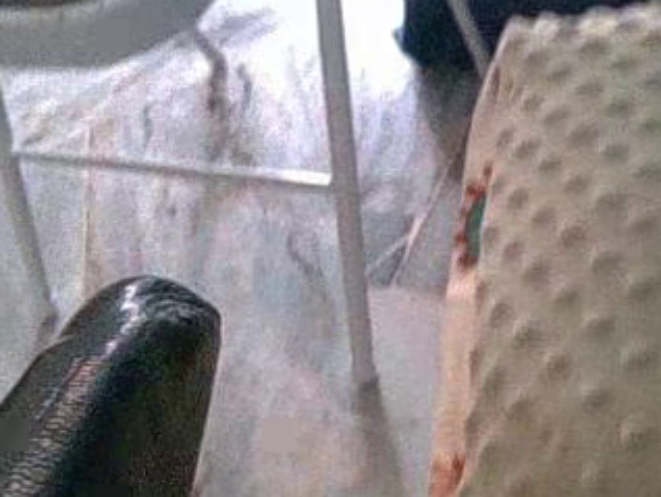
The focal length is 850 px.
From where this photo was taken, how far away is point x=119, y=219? Maybe 1049 millimetres.
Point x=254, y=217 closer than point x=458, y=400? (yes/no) No
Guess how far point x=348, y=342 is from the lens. The camera is 838 millimetres from point x=348, y=342.
